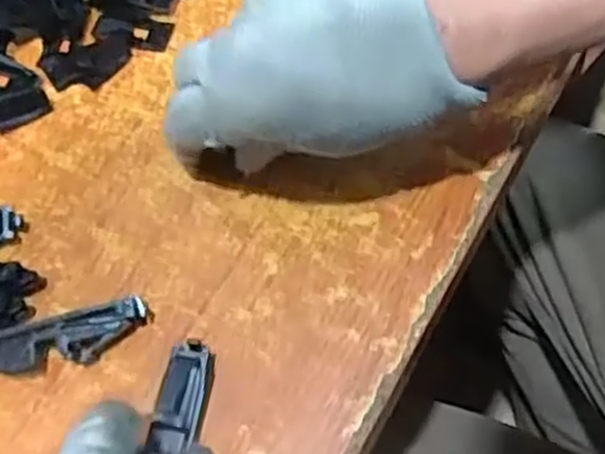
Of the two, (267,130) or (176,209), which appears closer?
(267,130)

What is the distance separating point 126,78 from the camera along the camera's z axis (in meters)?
0.416

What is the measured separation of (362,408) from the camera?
0.325 meters

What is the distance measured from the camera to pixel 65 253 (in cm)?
37.8

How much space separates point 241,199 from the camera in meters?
0.376

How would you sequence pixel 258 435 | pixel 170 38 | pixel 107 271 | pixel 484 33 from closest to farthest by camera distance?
pixel 484 33
pixel 258 435
pixel 107 271
pixel 170 38

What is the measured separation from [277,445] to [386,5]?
0.180 m

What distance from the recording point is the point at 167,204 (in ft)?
1.245

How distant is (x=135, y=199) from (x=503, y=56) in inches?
7.48

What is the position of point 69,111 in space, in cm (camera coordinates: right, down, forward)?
(-11.6, -5.9, 41.3)

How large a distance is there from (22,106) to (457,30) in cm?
23.1

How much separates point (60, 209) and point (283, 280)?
11.5cm

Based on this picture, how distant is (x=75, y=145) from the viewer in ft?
1.323

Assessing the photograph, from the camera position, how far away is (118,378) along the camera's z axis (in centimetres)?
34.9

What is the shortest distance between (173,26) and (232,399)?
204 millimetres

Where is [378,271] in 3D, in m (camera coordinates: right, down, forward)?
(0.034, 0.020, 0.347)

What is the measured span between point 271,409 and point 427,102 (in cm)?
14.1

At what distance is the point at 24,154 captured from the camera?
0.406m

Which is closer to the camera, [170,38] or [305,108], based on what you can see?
[305,108]

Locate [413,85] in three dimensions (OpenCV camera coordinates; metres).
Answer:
(0.043, -0.054, 0.293)

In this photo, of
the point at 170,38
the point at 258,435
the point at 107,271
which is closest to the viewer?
the point at 258,435

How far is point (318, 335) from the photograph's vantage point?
33.9 cm

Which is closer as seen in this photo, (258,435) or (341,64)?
(341,64)
